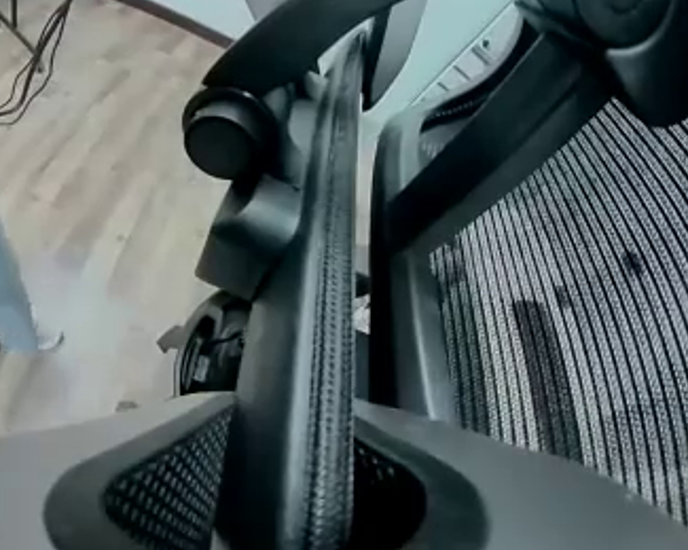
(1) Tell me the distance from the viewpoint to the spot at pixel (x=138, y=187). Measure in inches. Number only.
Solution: 38.9
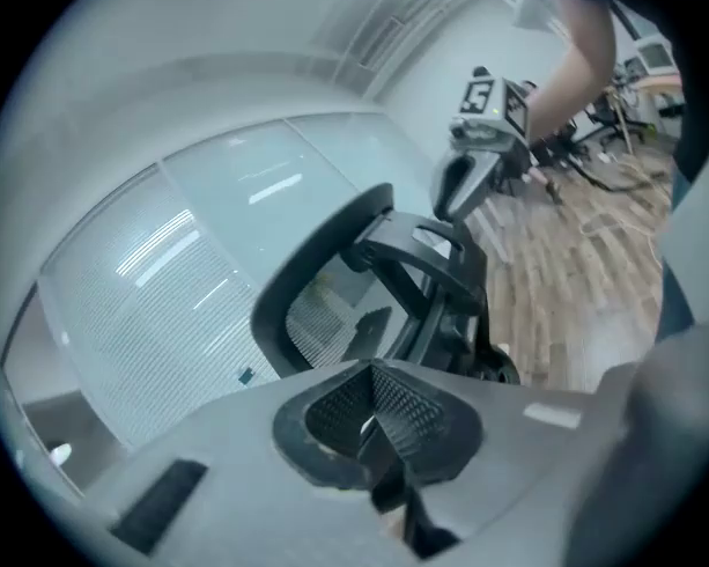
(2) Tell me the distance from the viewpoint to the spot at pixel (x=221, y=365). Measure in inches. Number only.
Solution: 25.5
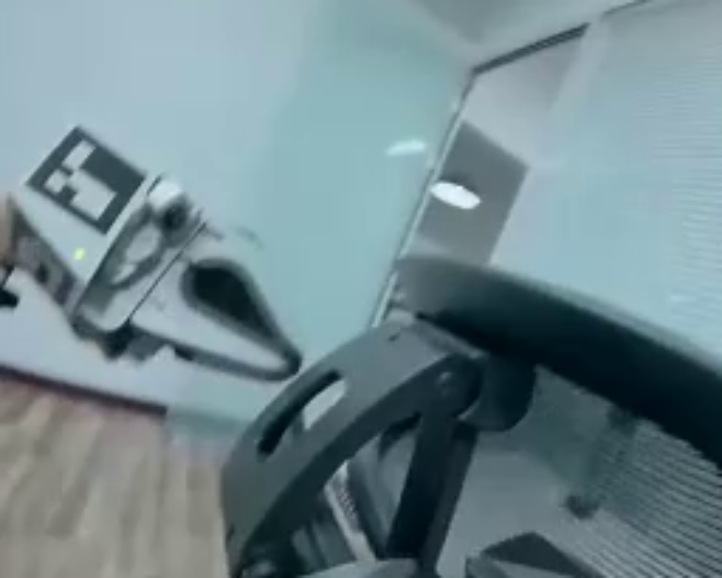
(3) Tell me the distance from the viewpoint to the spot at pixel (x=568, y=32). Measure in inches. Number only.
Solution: 60.3
